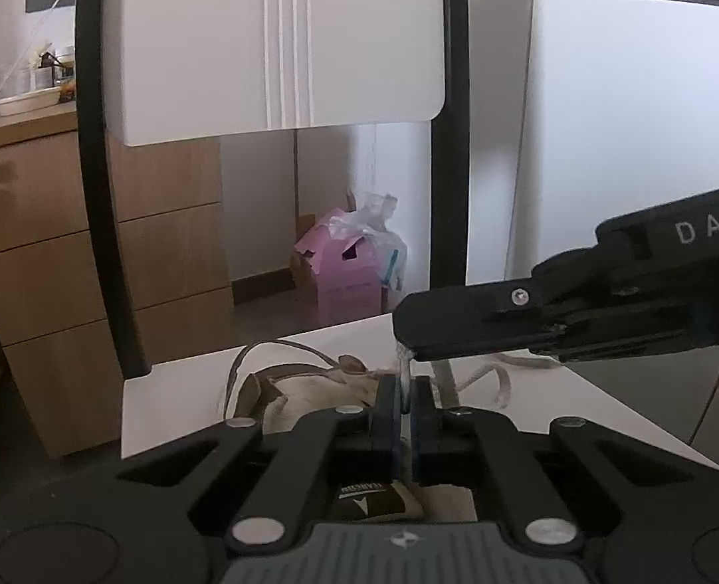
> More than 50 centimeters between the camera and the point at (90, 186)?
(A) No (B) Yes
A
> Can you tell if the point at (171, 34) is more than 57 centimeters away from the camera?
(A) No (B) Yes
A
> Report the point-to-point distance between the point at (279, 496) and the point at (90, 186).
(A) 16.4 centimeters (B) 34.4 centimeters
B
> the depth at the point at (279, 496)?
(A) 7.0 centimeters (B) 3.4 centimeters
A
> I'd like the distance from the camera to the point at (330, 0).
(A) 52.6 centimeters (B) 36.6 centimeters (C) 25.5 centimeters
B
> Could you estimate how far the point at (82, 522) is from the camera?
(A) 5.9 centimeters (B) 1.7 centimeters (C) 3.2 centimeters
A
> Between the point at (128, 325) and the point at (171, 34), what's the distance?
(A) 23.4 centimeters (B) 13.9 centimeters
A
> depth of the point at (128, 325)
(A) 155.7 centimeters (B) 76.9 centimeters (C) 38.0 centimeters
C
